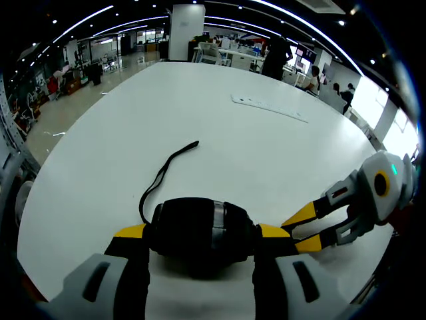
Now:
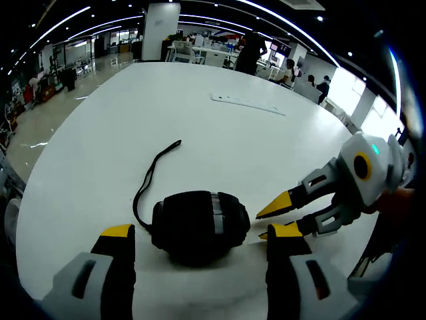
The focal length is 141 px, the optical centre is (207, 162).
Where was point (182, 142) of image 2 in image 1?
[200, 143]
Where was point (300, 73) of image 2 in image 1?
[326, 81]
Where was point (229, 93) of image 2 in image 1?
[251, 96]
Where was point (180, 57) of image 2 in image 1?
[206, 58]
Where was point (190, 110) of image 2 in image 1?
[210, 111]
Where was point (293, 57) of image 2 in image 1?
[319, 63]
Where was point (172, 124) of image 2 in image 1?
[190, 124]
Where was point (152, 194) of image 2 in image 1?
[161, 194]
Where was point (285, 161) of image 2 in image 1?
[305, 172]
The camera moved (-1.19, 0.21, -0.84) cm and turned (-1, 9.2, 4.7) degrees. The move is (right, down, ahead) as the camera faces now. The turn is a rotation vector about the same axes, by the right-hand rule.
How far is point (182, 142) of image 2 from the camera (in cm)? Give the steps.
Same point in image 1: (200, 143)
Lens distortion: small
Without the rotation = (200, 143) rotated by (1, -9.2, -4.7) degrees = (175, 142)
Disparity in x = 175 - 182 = -7 px, too small to triangulate
Depth: about 25.1 cm
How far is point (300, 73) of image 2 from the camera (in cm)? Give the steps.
Same point in image 1: (326, 81)
Lens distortion: too large to triangulate
Depth: about 312.3 cm
